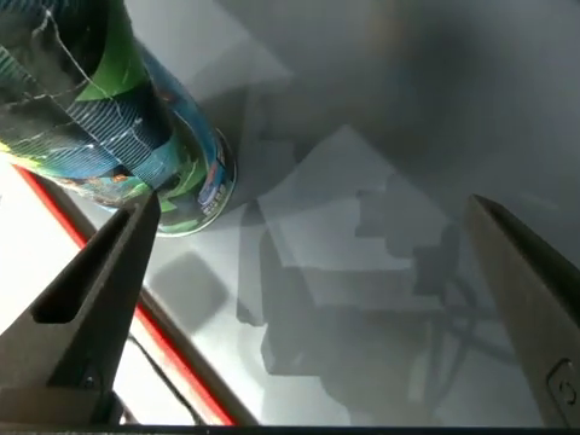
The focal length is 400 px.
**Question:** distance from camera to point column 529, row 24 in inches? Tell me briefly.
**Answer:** About 9.2 in.

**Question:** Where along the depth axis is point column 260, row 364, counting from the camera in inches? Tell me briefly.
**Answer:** The depth is 7.7 in.

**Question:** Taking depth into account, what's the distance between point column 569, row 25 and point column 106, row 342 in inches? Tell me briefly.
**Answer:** Looks like 11.4 in.

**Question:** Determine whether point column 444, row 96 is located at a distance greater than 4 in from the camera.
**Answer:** yes

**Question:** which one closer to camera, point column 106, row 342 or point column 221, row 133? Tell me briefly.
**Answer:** The nearer one is point column 106, row 342.

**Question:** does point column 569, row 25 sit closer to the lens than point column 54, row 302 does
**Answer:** no

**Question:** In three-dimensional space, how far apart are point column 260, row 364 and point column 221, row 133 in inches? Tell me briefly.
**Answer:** That's roughly 5.0 in.

